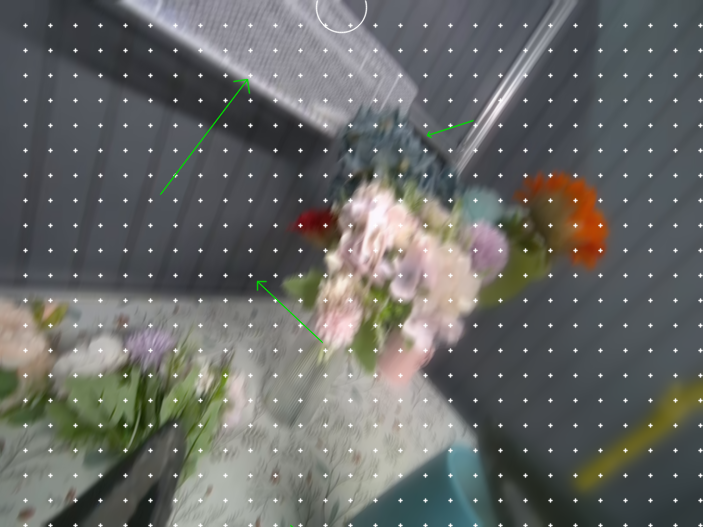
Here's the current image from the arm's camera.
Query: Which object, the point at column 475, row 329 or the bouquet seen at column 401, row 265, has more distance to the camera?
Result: The point at column 475, row 329
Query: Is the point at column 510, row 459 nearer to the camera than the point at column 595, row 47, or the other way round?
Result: The point at column 510, row 459
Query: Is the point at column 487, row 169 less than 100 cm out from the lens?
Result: Yes
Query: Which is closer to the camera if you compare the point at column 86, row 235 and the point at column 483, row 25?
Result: The point at column 86, row 235
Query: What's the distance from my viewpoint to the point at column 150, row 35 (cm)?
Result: 31.2 cm
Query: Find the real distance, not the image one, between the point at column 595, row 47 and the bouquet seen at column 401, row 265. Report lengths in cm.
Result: 73.6 cm
